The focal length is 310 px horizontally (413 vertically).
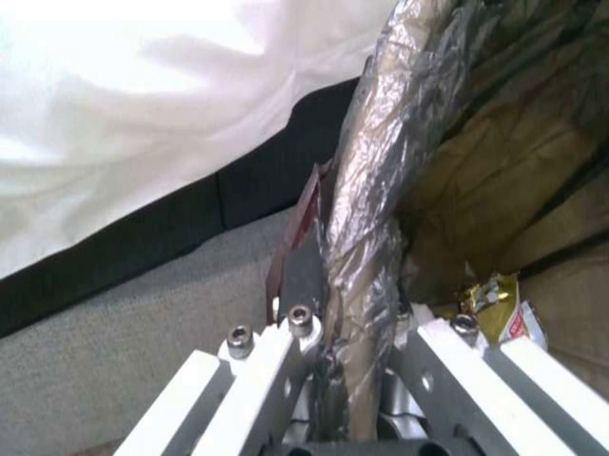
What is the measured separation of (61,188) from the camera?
0.517 ft

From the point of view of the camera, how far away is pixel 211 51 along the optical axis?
157 millimetres

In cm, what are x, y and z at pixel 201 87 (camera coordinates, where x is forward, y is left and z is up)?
(16.4, 5.5, 5.7)

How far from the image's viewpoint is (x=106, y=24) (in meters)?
0.133

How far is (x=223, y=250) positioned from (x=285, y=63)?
141 millimetres

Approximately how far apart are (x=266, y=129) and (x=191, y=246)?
0.118 metres

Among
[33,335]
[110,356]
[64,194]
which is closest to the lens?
[64,194]

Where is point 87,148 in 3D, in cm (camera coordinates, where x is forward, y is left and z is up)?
(15.2, 10.8, 3.1)

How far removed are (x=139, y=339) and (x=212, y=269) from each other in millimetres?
87

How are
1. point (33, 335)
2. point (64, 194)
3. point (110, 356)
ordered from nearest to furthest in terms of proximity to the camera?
1. point (64, 194)
2. point (33, 335)
3. point (110, 356)

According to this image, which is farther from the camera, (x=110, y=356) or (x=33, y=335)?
(x=110, y=356)

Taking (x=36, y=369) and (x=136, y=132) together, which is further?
(x=36, y=369)

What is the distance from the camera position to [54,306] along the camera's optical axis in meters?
0.239

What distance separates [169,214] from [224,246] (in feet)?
0.168

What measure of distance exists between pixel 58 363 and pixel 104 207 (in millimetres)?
175

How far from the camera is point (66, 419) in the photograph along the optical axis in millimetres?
315

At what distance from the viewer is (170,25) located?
0.474 ft

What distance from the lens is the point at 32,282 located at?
24.2 cm

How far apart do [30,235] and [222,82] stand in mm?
121

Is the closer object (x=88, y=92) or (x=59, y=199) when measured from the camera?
(x=88, y=92)

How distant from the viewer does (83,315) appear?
0.836ft

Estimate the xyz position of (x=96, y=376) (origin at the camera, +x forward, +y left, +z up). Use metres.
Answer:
(0.293, 0.199, -0.104)

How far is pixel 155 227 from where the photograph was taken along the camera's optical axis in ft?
0.832
